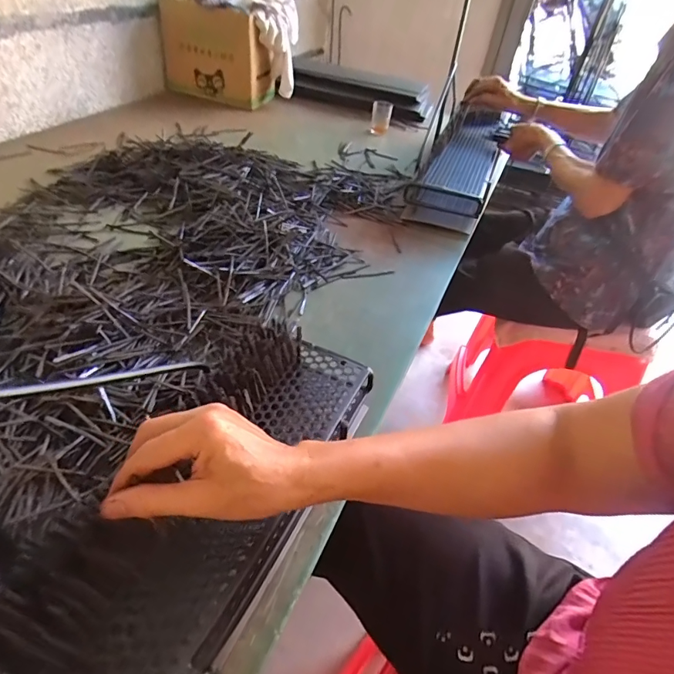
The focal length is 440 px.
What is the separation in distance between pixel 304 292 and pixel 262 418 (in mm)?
323

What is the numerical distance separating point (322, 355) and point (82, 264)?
45.9 cm

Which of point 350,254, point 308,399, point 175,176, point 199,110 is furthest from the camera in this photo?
point 199,110

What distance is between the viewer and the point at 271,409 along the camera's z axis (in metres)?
0.423

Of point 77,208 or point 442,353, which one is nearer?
point 77,208

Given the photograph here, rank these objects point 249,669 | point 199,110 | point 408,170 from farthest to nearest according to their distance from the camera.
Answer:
1. point 199,110
2. point 408,170
3. point 249,669

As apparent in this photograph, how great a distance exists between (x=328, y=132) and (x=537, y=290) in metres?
0.801

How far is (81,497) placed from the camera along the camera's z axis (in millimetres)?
413

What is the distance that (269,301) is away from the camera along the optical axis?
2.185 feet

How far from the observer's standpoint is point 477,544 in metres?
0.434

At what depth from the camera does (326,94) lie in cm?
144.2

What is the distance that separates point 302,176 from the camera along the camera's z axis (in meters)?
1.017

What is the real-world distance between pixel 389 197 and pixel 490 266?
0.909ft

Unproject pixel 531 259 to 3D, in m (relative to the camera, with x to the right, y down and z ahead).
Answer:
(0.411, -0.163, 0.924)

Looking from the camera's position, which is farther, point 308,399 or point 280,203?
point 280,203

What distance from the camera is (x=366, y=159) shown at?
3.817 ft

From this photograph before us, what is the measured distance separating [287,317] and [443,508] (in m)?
0.385

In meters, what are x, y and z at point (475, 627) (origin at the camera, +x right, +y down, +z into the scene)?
(0.123, 0.258, 0.389)

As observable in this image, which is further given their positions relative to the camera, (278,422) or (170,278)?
(170,278)

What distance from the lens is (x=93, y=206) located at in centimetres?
84.9

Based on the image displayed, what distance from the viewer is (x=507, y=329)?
3.229ft

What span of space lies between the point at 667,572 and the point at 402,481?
0.508ft

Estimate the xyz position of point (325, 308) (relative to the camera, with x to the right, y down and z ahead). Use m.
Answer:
(-0.018, -0.043, 0.674)
